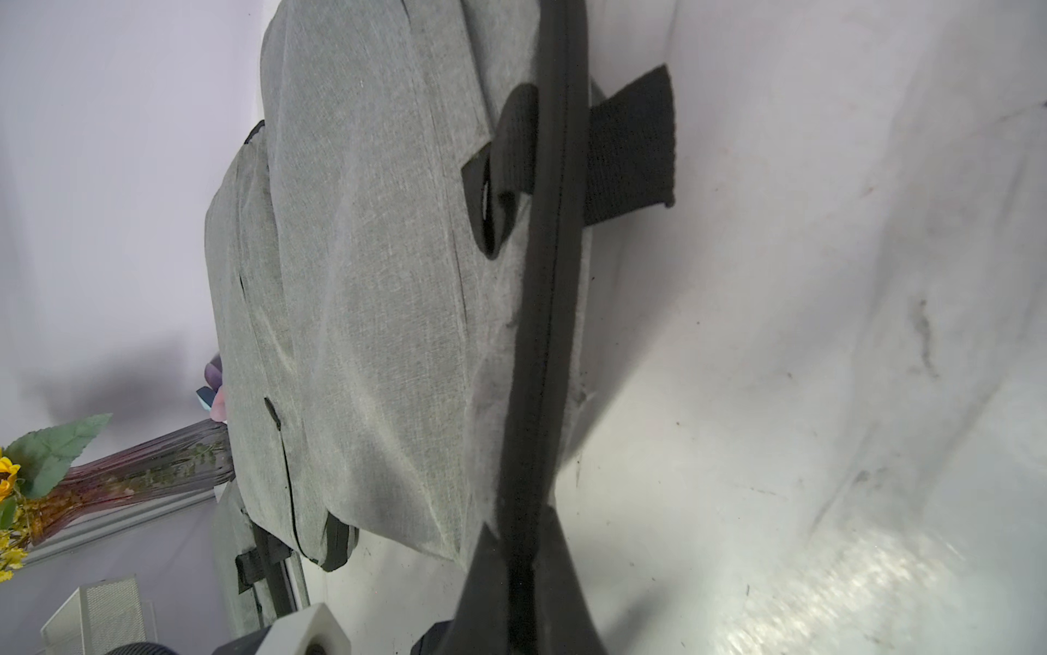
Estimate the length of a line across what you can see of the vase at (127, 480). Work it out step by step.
True span ~ 7.3 cm
Opposite edges: (117, 453), (135, 502)
Span in pixels = sqrt((135 - 117)**2 + (502 - 453)**2) = 52 px
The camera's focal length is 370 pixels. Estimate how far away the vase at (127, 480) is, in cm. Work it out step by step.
Distance from the camera = focal length * true span / span in pixels = 370 * 7.3 / 52 = 51.9 cm
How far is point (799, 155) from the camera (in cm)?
11.7
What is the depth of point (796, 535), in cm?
12.6
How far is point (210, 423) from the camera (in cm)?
62.7
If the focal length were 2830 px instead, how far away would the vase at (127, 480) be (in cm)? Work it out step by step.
Distance from the camera = focal length * true span / span in pixels = 2830 * 7.3 / 52 = 397.3 cm
